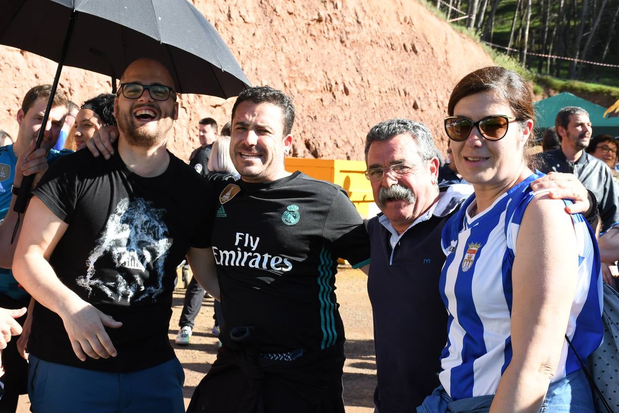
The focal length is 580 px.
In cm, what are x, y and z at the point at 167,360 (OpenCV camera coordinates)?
(-75, 82, 309)

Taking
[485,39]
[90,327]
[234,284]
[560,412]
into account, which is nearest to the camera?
[560,412]

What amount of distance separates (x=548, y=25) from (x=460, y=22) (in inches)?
630

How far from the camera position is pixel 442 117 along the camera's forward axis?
29.8 meters

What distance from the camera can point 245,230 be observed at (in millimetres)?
3064

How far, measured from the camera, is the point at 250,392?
2.88 m

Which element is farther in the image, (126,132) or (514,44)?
(514,44)

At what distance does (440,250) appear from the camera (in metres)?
2.62

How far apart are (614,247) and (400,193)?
6.35 feet

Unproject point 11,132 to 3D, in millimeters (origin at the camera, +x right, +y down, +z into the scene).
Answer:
(-5967, -1475, 11688)

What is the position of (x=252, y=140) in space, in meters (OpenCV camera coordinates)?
(-0.30, -0.35, 3.12)

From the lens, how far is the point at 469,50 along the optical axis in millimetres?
34188

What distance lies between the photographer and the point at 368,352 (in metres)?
7.23

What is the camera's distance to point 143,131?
297 centimetres

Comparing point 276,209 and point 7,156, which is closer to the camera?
point 276,209

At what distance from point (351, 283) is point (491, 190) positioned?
884cm

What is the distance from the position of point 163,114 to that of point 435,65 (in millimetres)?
29234

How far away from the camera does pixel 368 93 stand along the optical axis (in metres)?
25.3

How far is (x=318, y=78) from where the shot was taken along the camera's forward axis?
74.3 ft

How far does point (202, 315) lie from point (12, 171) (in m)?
5.18

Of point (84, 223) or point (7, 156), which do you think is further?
point (7, 156)

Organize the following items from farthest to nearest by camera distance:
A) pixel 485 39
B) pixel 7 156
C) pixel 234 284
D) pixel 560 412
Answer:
1. pixel 485 39
2. pixel 7 156
3. pixel 234 284
4. pixel 560 412

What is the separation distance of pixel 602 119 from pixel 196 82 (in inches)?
957
